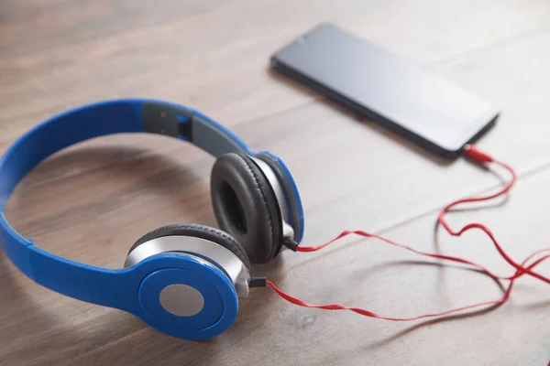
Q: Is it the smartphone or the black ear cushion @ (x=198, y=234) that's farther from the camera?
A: The smartphone
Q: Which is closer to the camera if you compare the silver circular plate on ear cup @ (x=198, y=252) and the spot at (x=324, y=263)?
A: The silver circular plate on ear cup @ (x=198, y=252)
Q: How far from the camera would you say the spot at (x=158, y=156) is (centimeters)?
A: About 67.6 cm
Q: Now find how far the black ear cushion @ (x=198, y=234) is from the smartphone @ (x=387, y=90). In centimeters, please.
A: About 24.0 cm
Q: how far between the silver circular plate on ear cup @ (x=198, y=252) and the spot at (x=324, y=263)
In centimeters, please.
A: About 10.9 cm
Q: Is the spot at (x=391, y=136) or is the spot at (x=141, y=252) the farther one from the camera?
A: The spot at (x=391, y=136)
